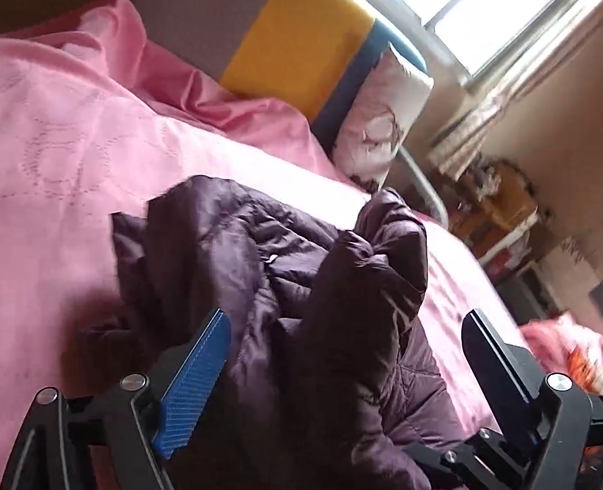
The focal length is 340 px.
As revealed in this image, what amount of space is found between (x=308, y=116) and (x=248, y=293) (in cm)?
115.3

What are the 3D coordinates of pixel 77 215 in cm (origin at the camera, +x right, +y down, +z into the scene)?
(-21.8, -2.4, 27.5)

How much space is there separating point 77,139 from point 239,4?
810 mm

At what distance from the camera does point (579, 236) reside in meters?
2.577

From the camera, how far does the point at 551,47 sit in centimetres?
132.0

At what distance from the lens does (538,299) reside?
104.51 inches

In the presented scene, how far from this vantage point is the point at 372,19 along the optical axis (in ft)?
3.429

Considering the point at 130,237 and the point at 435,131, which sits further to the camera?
the point at 435,131

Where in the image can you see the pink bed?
(19, 145)

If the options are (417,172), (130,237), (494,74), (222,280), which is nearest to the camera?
(222,280)

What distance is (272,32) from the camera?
3.097ft

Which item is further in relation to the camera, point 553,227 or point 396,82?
point 553,227

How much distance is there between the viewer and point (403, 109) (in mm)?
1214

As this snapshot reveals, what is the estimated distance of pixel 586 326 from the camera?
233.6 centimetres

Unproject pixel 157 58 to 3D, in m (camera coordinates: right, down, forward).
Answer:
(-0.444, -0.531, 0.827)

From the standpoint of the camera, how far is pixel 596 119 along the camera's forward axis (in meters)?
2.227

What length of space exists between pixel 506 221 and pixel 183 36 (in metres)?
2.358

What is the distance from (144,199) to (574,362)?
1687mm
